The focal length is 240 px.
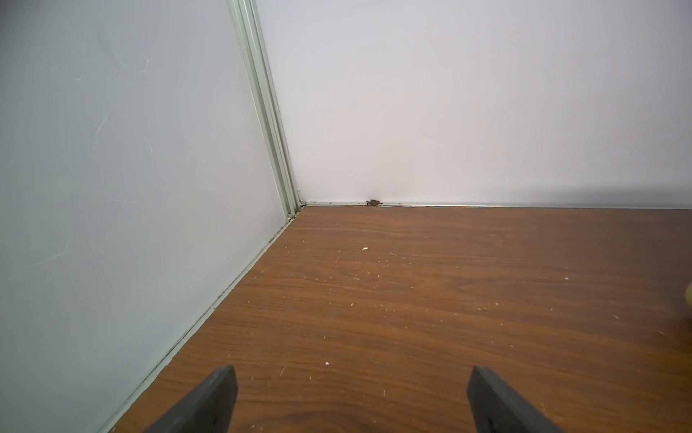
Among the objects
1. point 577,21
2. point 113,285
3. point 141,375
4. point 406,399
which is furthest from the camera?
point 577,21

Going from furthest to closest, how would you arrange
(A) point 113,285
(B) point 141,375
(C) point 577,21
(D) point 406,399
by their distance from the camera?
(C) point 577,21 > (B) point 141,375 > (A) point 113,285 > (D) point 406,399

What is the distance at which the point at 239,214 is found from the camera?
15.91 inches

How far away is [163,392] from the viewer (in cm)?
21.2

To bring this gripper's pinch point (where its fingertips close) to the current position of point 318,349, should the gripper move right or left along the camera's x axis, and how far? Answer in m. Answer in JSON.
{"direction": "left", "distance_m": 0.026}

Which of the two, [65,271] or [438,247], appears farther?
[438,247]

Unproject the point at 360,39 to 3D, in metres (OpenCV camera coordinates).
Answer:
(0.022, -0.292, 0.391)

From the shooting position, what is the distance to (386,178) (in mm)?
493

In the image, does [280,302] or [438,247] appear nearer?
[280,302]

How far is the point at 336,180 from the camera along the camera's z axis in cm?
52.6

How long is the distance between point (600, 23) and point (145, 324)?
65.4 centimetres

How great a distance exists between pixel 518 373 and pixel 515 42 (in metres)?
0.399

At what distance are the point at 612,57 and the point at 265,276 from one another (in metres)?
0.539

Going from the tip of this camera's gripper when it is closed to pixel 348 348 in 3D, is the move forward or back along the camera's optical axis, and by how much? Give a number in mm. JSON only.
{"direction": "forward", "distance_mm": 132}

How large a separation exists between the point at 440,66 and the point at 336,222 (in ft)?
0.939

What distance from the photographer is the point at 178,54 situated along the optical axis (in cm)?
30.0

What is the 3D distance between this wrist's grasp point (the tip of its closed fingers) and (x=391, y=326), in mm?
157

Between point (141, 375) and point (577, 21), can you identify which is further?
point (577, 21)

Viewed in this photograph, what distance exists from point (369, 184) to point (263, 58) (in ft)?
0.942

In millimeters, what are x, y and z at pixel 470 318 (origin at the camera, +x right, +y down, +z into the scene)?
(122, 79, 239)

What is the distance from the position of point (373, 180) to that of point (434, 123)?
148 mm

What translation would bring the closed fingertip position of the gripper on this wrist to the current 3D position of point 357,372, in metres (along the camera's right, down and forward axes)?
(0.009, 0.061, 0.113)

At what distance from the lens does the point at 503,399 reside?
72 millimetres

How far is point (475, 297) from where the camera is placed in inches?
10.32

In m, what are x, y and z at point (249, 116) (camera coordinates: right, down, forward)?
(-0.166, -0.186, 0.417)

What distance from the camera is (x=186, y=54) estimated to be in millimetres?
310

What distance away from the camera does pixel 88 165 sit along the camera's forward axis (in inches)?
8.80
